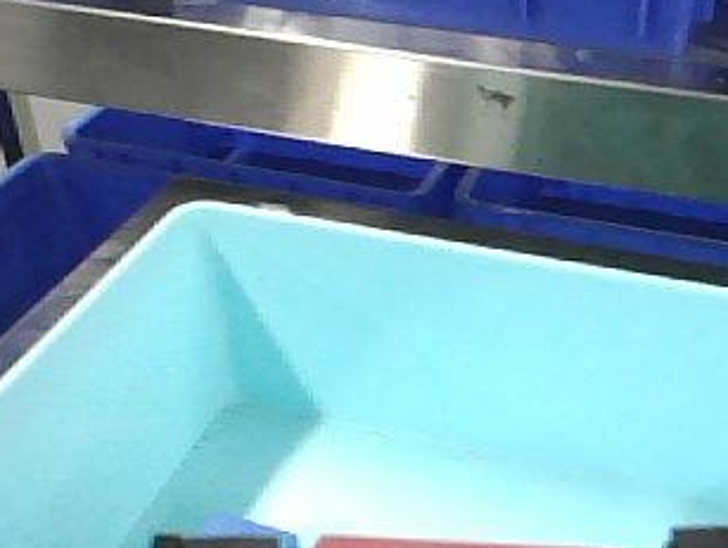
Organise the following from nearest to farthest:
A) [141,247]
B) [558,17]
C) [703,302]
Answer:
1. [703,302]
2. [141,247]
3. [558,17]

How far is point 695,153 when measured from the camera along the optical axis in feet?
1.853

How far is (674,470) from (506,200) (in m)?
0.765

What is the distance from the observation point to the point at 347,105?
629mm

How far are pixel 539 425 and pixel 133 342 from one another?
16.4 cm

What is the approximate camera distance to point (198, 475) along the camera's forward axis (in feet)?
1.629

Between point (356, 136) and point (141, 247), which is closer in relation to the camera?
point (141, 247)

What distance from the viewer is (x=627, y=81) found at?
0.564 m

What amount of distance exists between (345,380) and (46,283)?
2.590 ft

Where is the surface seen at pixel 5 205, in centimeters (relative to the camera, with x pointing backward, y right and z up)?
(-117.1, -34.0, 6.6)

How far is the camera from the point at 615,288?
42.9 cm

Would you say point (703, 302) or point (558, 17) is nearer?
point (703, 302)

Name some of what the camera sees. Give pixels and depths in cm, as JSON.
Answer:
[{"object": "cyan tub", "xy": [494, 354], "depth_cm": 46.6}]

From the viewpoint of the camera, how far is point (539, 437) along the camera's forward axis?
481mm

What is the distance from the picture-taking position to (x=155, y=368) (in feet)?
1.556

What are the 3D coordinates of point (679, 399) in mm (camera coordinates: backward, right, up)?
(-444, 122, -48)

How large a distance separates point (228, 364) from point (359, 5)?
0.246 metres

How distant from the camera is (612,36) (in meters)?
0.621
